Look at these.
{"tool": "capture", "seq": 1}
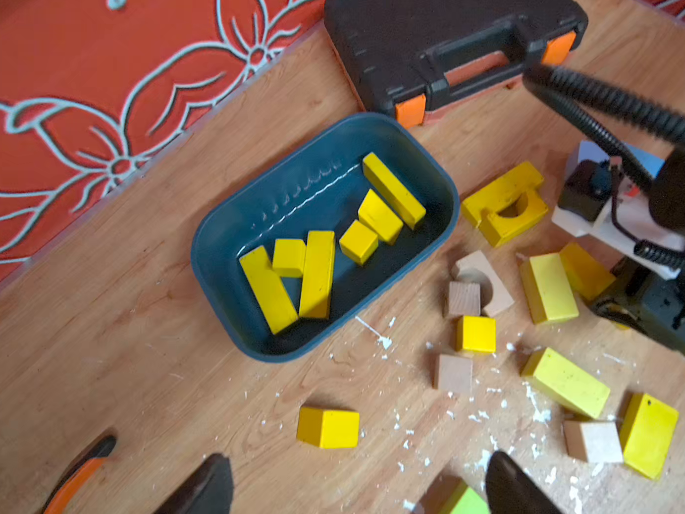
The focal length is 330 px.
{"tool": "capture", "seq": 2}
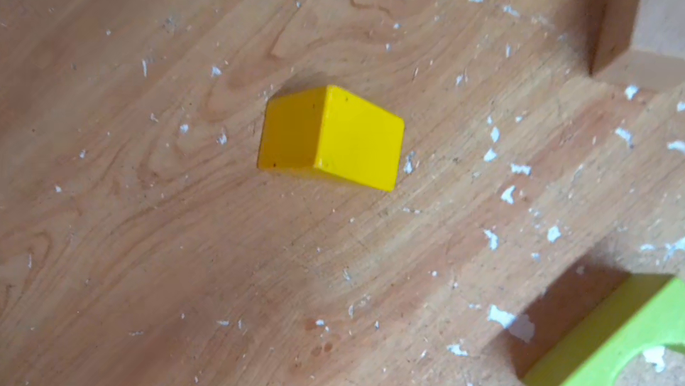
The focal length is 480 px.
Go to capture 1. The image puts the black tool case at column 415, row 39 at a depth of 15 inches.
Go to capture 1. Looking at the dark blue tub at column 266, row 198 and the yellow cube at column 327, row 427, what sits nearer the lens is the yellow cube.
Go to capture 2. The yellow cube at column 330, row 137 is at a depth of 7 inches.
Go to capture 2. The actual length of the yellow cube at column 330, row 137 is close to 2 inches.
